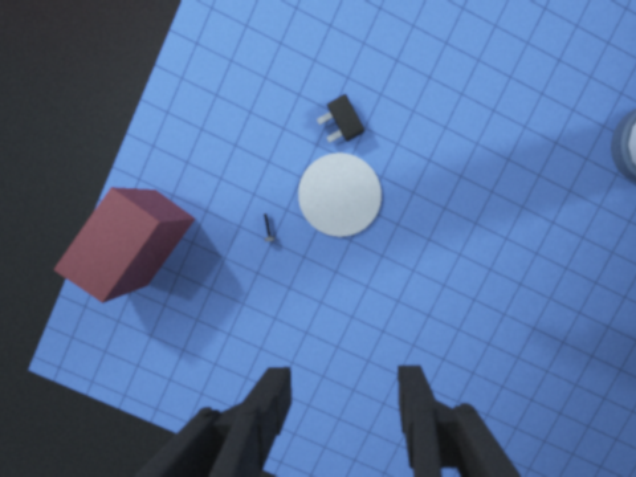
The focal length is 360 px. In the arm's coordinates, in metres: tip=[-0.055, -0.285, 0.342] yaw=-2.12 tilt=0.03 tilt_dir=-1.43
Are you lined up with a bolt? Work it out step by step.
Bolt: pixel (268, 229)
Where the gripper would land: (357, 271)
Gap right in the picture: about -0.100 m
Gap up in the picture: about 0.052 m
Picture right, in the arm's axes = (cos(yaw), sin(yaw)) = (cos(-2.12), sin(-2.12)) = (-0.522, -0.853)
Picture up, in the arm's axes = (-sin(yaw), cos(yaw)) = (0.853, -0.522)
Move = gap right * picture right + gap up * picture up = -0.100 * (-0.522, -0.853) + 0.052 * (0.853, -0.522) = (0.097, 0.058) m
Goal = tip + move = (-0.055, -0.285) + (0.097, 0.058) = (0.042, -0.227) m
Length of the move = sqrt(0.097^2 + 0.058^2) = 0.113 m
Lined up (within 0.02 m)? 0.113 >= 0.02, so no
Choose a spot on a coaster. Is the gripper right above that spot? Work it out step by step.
Coaster: pixel (339, 194)
Where the gripper would land: (357, 271)
Gap right in the picture: about -0.018 m
Gap up in the picture: about 0.091 m
Picture right, in the arm's axes = (cos(yaw), sin(yaw)) = (cos(-2.12), sin(-2.12)) = (-0.522, -0.853)
Picture up, in the arm's axes = (-sin(yaw), cos(yaw)) = (0.853, -0.522)
Move = gap right * picture right + gap up * picture up = -0.018 * (-0.522, -0.853) + 0.091 * (0.853, -0.522) = (0.087, -0.032) m
Goal = tip + move = (-0.055, -0.285) + (0.087, -0.032) = (0.032, -0.317) m
Length of the move = sqrt(0.087^2 + (-0.032)^2) = 0.093 m
Lined up (within 0.02 m)? 0.093 >= 0.02, so no
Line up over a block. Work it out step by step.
Block: pixel (123, 243)
Where the gripper would land: (357, 271)
Gap right in the picture: about -0.218 m
Gap up in the picture: about 0.046 m
Picture right, in the arm's axes = (cos(yaw), sin(yaw)) = (cos(-2.12), sin(-2.12)) = (-0.522, -0.853)
Picture up, in the arm's axes = (-sin(yaw), cos(yaw)) = (0.853, -0.522)
Move = gap right * picture right + gap up * picture up = -0.218 * (-0.522, -0.853) + 0.046 * (0.853, -0.522) = (0.153, 0.162) m
Goal = tip + move = (-0.055, -0.285) + (0.153, 0.162) = (0.098, -0.123) m
Length of the move = sqrt(0.153^2 + 0.162^2) = 0.223 m
Lined up to begin with (within 0.02 m)? 0.223 >= 0.02, so no
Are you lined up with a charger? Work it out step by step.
Charger: pixel (343, 119)
Where the gripper would land: (357, 271)
Gap right in the picture: about -0.011 m
Gap up in the picture: about 0.170 m
Picture right, in the arm's axes = (cos(yaw), sin(yaw)) = (cos(-2.12), sin(-2.12)) = (-0.522, -0.853)
Picture up, in the arm's axes = (-sin(yaw), cos(yaw)) = (0.853, -0.522)
Move = gap right * picture right + gap up * picture up = -0.011 * (-0.522, -0.853) + 0.170 * (0.853, -0.522) = (0.151, -0.079) m
Goal = tip + move = (-0.055, -0.285) + (0.151, -0.079) = (0.096, -0.364) m
Length of the move = sqrt(0.151^2 + (-0.079)^2) = 0.170 m
Lined up (within 0.02 m)? 0.170 >= 0.02, so no
